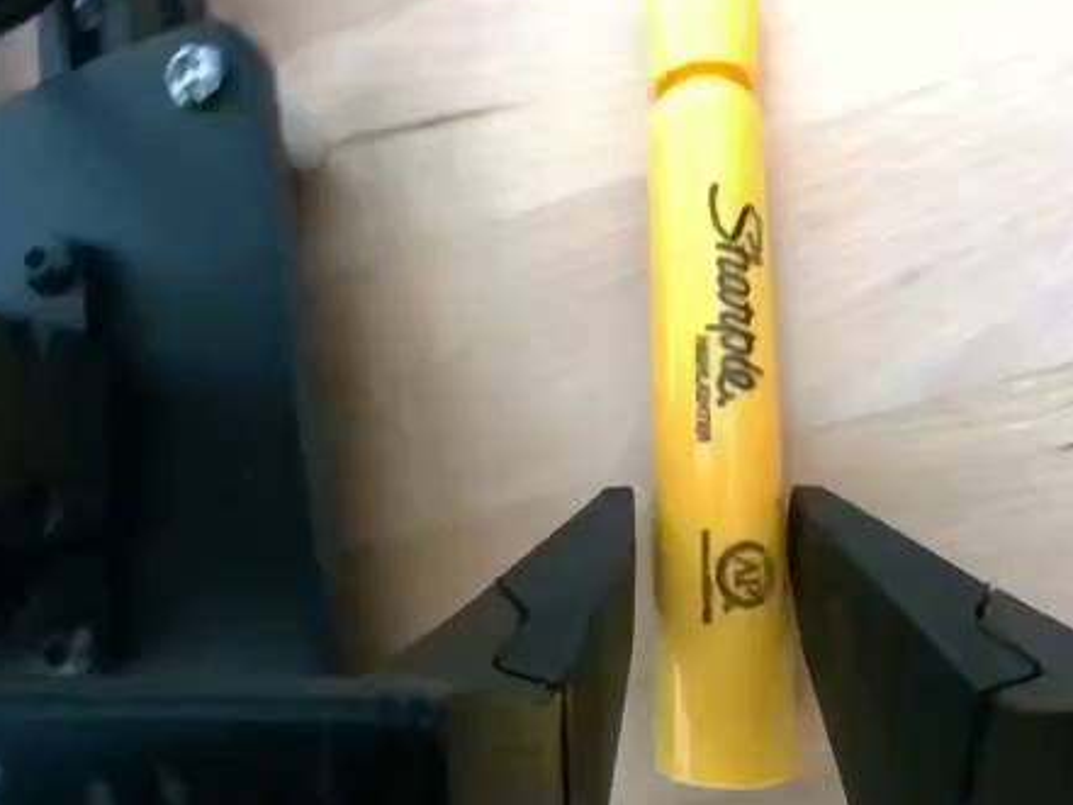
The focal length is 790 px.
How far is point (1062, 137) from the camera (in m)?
0.114
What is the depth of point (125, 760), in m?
0.036
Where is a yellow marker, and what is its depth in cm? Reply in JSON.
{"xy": [723, 606], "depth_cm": 9.9}
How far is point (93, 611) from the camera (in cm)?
10.5
